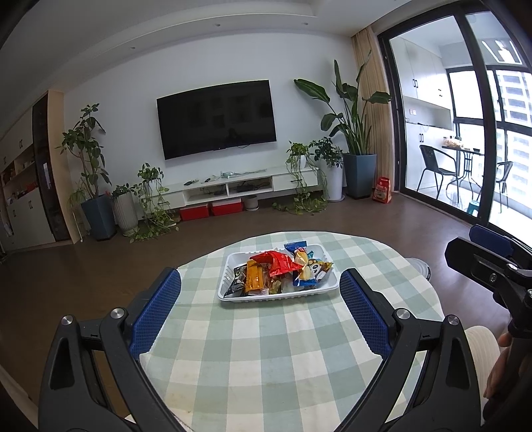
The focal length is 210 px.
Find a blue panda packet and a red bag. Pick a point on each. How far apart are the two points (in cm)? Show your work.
Blue panda packet: at (313, 271), depth ≈ 47.9 cm
Red bag: at (276, 263), depth ≈ 45.0 cm
Gap in the image plane ≈ 9.9 cm
Depth gap = 47.9 - 45.0 = 2.9 cm
Straight-line distance = √(gap in the image plane² + depth gap²) = √(9.9² + 2.9²) = 10.3 cm
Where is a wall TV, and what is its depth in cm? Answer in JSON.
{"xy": [216, 120], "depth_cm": 216.9}
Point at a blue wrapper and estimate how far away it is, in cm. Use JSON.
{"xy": [294, 247], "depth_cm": 52.0}
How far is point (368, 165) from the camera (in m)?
2.198
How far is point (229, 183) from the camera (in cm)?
236.6
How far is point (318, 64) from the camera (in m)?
2.116
